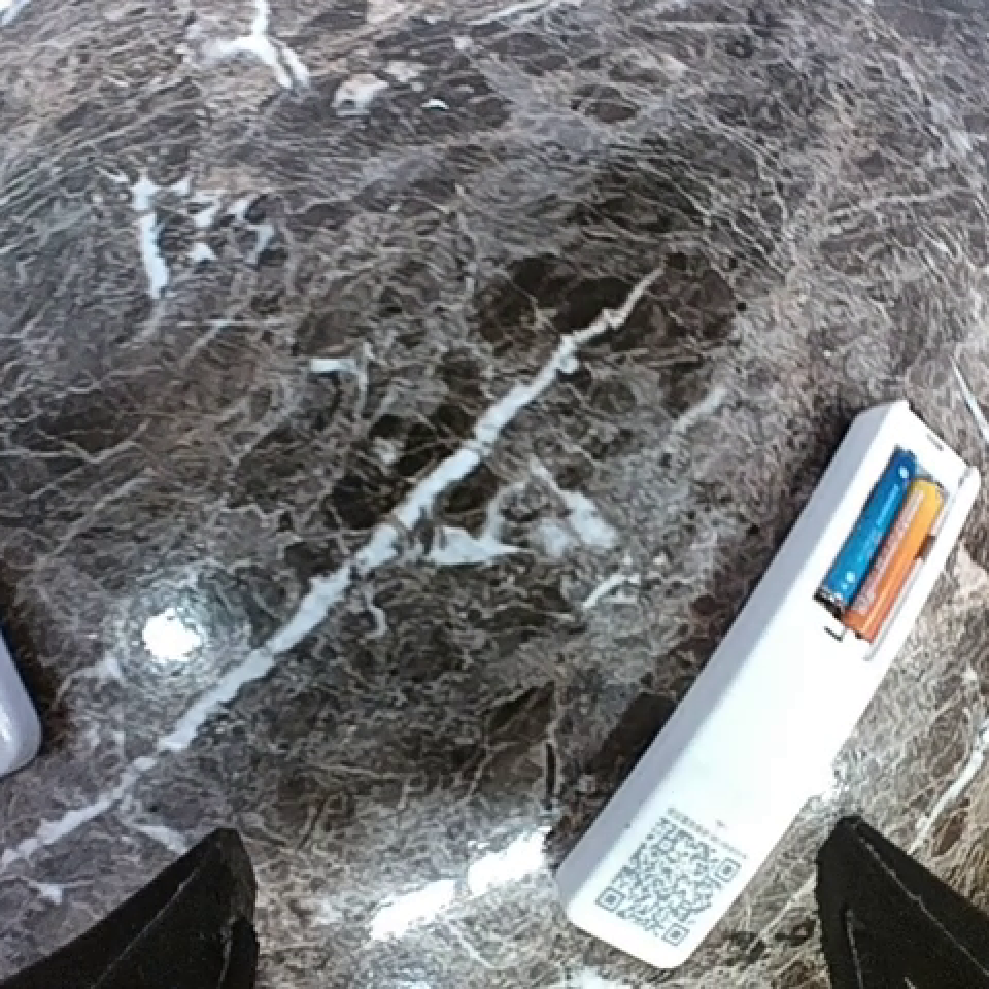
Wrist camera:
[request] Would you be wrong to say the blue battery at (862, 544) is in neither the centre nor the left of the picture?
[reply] No.
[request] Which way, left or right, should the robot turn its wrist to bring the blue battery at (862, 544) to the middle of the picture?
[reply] Right.
